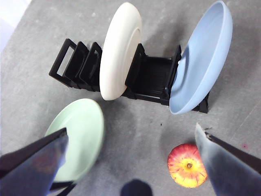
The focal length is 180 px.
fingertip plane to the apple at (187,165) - 12.3 centimeters.
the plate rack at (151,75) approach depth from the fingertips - 32.7 centimeters.
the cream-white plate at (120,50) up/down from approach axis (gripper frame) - Up: 3.4 centimeters.
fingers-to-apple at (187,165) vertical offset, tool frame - Down: 13.9 centimeters.
